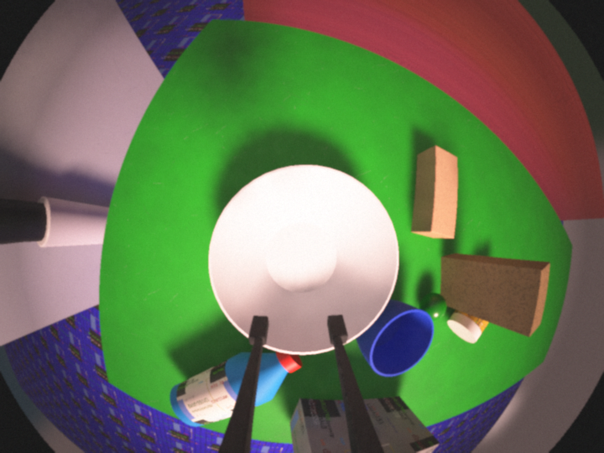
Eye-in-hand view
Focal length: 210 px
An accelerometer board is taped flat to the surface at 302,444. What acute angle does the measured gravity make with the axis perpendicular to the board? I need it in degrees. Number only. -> 90
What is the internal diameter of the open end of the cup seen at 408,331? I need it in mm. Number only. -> 78
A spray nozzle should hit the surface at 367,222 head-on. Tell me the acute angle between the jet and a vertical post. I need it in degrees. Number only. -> 51
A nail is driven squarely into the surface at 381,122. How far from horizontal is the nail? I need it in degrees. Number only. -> 90
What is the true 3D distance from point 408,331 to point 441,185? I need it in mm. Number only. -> 189
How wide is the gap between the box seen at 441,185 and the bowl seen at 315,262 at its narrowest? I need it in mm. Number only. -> 65
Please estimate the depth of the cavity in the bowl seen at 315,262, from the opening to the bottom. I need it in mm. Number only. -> 53
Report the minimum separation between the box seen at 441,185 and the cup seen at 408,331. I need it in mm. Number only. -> 86
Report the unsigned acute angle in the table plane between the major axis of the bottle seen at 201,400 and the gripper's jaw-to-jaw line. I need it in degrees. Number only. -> 34
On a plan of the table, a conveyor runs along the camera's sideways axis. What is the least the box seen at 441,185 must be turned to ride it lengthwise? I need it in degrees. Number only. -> 79
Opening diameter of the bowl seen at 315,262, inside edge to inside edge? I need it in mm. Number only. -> 165
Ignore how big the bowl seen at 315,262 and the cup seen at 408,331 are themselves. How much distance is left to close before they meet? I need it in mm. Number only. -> 12
